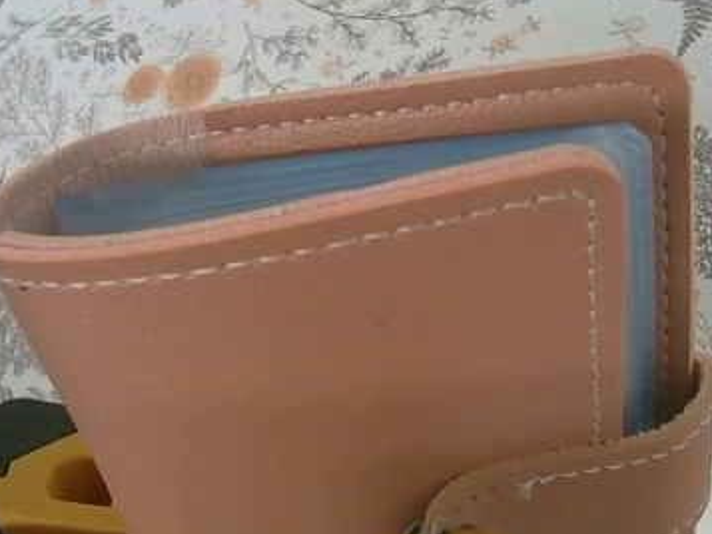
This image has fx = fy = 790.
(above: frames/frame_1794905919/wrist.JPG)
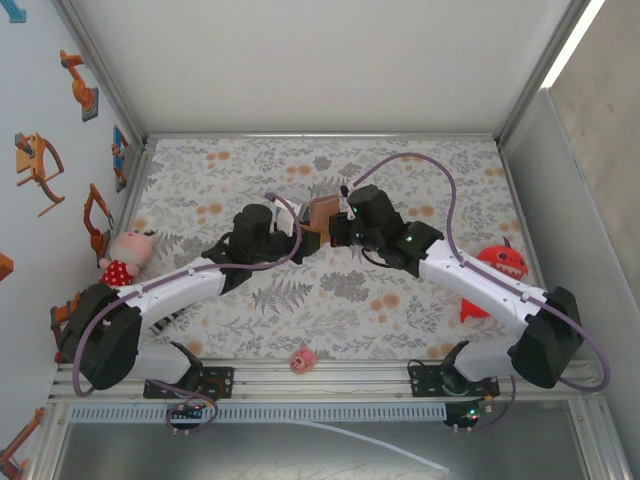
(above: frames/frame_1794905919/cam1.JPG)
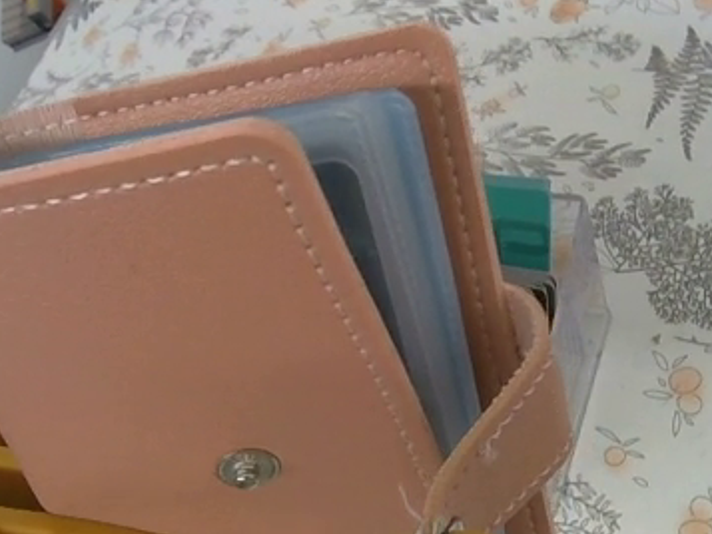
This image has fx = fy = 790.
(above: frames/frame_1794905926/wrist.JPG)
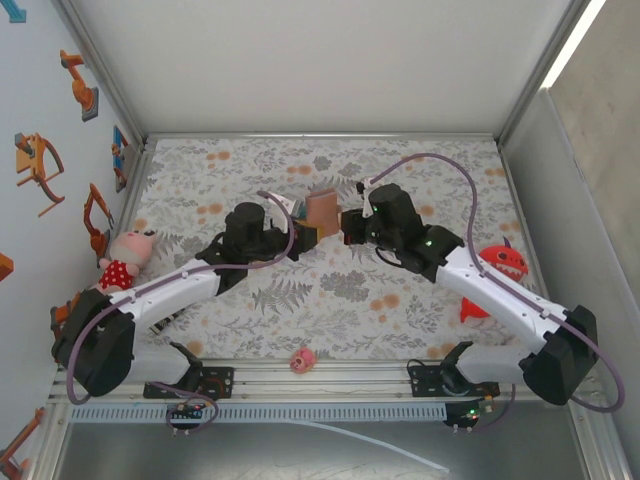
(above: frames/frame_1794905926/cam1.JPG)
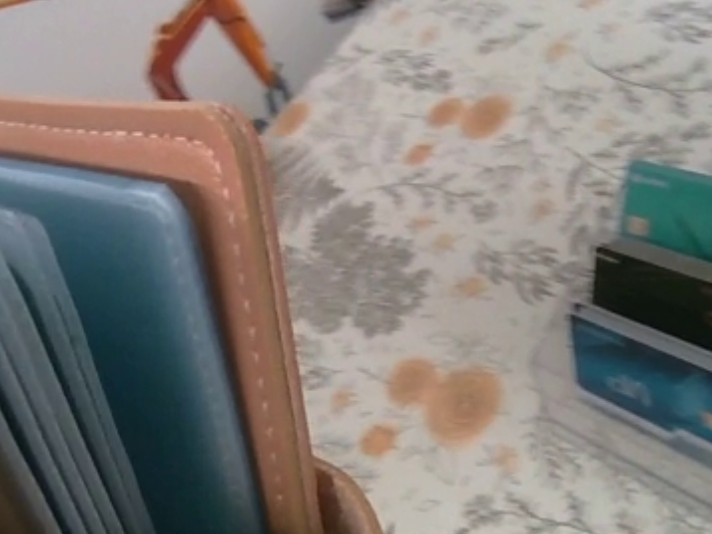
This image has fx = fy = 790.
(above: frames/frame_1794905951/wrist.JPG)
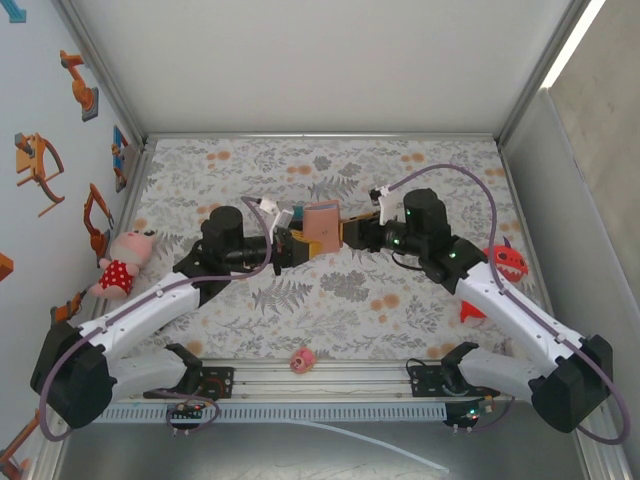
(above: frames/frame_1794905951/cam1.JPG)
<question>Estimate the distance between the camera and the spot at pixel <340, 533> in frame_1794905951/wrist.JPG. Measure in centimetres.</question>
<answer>Estimated at 9.9 cm.</answer>
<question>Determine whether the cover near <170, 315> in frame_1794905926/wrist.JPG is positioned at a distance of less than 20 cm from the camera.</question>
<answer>yes</answer>
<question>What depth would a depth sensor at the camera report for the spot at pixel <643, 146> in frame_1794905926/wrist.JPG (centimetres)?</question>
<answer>Maybe 36.6 cm.</answer>
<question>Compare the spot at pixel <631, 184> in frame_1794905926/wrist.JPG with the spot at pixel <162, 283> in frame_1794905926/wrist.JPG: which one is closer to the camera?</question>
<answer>That's the spot at pixel <162, 283> in frame_1794905926/wrist.JPG.</answer>
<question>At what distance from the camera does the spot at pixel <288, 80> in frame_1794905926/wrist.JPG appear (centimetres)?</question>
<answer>It's about 10.6 cm away.</answer>
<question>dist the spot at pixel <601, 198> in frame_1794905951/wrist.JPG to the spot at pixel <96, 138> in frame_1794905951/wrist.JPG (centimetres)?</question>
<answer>roughly 39.6 cm</answer>
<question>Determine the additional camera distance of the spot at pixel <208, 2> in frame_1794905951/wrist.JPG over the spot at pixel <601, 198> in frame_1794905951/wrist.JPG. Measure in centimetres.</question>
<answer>by 29.7 cm</answer>
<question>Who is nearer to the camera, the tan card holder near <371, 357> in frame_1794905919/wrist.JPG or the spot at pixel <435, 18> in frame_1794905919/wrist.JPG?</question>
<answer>The tan card holder near <371, 357> in frame_1794905919/wrist.JPG, I think.</answer>
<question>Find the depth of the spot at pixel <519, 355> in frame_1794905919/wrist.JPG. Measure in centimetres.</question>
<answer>8.0 cm from the camera.</answer>
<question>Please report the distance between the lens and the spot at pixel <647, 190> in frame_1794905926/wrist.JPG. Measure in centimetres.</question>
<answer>The camera is 35.6 cm from the spot at pixel <647, 190> in frame_1794905926/wrist.JPG.</answer>
